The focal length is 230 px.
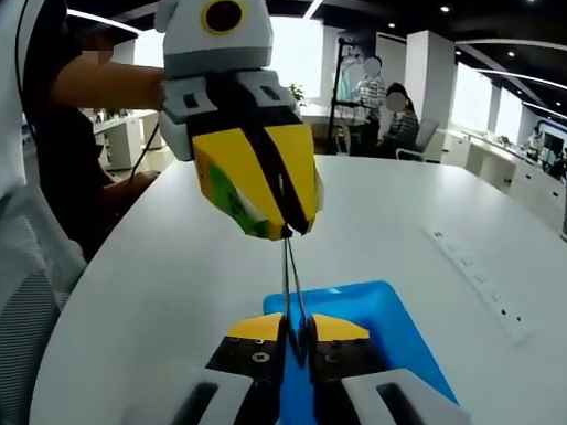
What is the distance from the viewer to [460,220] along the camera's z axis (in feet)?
1.338

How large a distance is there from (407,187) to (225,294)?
52.1 cm

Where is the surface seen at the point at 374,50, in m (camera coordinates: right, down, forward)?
(0.658, -1.218, 1.335)

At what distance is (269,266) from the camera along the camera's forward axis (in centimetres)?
29.5

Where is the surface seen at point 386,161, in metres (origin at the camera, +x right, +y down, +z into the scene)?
(0.359, -0.178, 0.745)

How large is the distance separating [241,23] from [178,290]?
0.270m

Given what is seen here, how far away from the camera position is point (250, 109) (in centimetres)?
10.9

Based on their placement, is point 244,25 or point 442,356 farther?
point 442,356

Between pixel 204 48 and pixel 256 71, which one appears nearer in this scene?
pixel 204 48

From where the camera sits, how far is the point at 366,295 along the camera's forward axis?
20.3cm

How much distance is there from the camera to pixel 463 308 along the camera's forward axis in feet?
0.699

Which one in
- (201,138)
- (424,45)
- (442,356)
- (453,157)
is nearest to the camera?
(201,138)

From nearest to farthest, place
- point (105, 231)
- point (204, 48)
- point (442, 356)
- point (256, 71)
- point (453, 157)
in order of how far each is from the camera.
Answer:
1. point (204, 48)
2. point (256, 71)
3. point (442, 356)
4. point (105, 231)
5. point (453, 157)

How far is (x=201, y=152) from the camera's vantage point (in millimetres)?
81

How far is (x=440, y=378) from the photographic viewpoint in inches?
4.24

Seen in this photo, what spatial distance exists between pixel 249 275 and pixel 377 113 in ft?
7.966

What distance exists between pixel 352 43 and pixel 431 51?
2.643 m

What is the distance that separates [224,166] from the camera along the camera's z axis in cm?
7.7

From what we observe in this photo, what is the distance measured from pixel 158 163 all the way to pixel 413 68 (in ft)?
14.786

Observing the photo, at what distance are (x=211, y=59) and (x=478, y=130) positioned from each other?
19.140 feet

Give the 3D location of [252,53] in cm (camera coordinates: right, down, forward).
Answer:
(-2.3, -10.6, 12.9)

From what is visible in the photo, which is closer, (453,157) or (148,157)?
(453,157)

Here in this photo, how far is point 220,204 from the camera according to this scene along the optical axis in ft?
0.289
